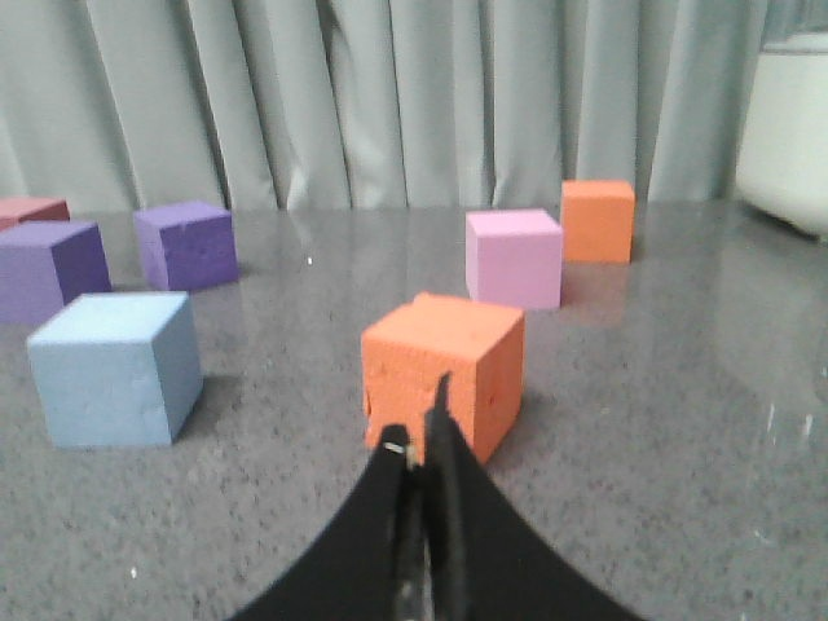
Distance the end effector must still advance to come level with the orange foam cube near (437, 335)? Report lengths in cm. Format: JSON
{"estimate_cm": 17.2}
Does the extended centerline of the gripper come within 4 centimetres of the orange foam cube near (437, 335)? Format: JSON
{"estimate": false}
